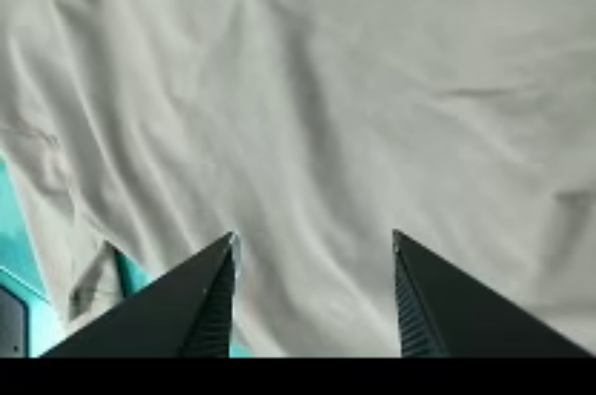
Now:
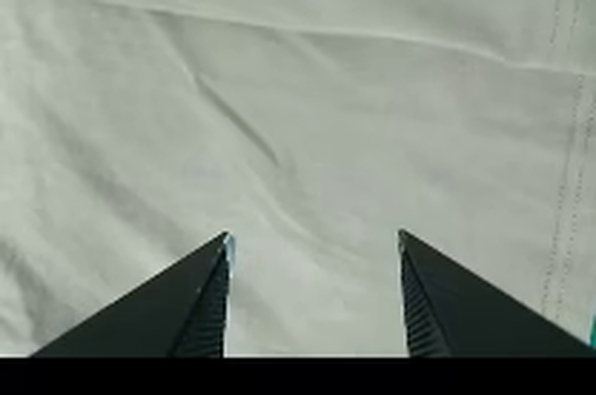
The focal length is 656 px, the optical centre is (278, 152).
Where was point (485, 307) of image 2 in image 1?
on the gripper
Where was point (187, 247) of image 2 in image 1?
[350, 256]
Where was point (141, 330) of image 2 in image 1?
on the gripper
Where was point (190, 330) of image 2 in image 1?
on the gripper
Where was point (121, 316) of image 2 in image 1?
on the gripper
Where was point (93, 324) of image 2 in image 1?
on the gripper
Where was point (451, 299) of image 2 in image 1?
on the gripper
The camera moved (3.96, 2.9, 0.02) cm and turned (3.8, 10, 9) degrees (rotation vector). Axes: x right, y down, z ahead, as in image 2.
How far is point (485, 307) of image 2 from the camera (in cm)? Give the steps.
In image 1: it moves with the camera, so can't triangulate
Depth by eye ≈ 11.9 cm
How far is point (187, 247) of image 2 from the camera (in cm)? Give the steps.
In image 1: (350, 256)
Lens distortion: small
Without the rotation = (350, 256) rotated by (-3.8, -10, -9) degrees = (255, 297)
Shift in x = 255 − 187 = 68 px
Pixels from centre = 255 − 278 = -23 px
Depth = (focal length × move right − pixels from centre × move ahead) ÷ shift = (656 × 3.96 − (-23) × 0.02) ÷ 68 = (2597.76 − (-0.46)) ÷ 68 = 2598.22 ÷ 68 = 38.2 cm
